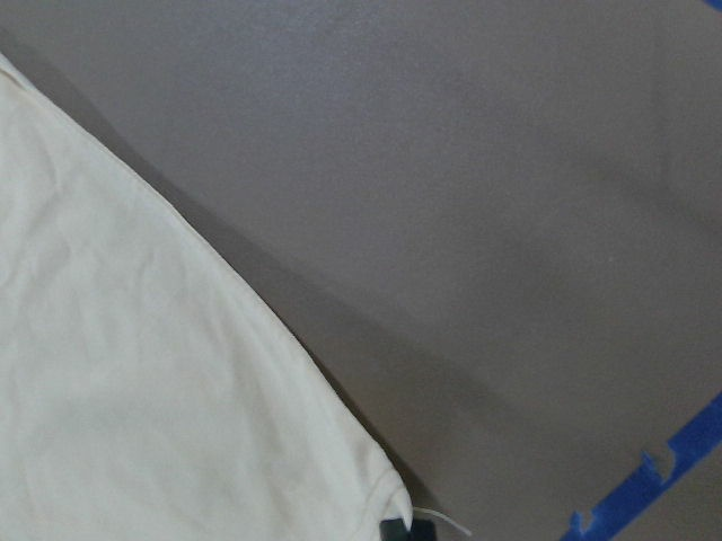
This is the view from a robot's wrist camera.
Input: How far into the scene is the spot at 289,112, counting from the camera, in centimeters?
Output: 22 centimeters.
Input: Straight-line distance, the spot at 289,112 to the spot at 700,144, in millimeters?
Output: 150 millimeters.
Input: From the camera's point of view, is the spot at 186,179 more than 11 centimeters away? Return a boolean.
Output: True
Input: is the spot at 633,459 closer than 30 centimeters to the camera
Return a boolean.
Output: True
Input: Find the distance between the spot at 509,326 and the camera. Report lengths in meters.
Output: 0.18 meters.
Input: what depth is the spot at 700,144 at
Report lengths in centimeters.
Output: 17 centimeters.
